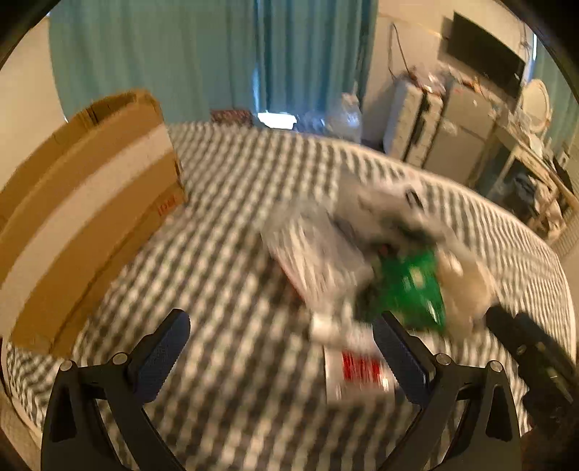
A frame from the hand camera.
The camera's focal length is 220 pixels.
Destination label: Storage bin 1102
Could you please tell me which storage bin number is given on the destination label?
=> Storage bin 1102.
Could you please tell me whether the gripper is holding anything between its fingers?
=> No, the gripper's fingers are open and empty.
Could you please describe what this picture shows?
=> A black gripper is held over a table with a black-and-white checked cloth, on which there are several small packets in a loose pile and a brown cardboard box to the left, with curtains and furniture in the background.
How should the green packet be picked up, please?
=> Pinch it gently by an edge and lift it slowly so that it doesn't tear or disturb the items around it.
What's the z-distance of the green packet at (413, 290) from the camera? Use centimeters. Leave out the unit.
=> 15.7
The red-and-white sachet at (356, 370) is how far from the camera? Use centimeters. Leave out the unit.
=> 15.2
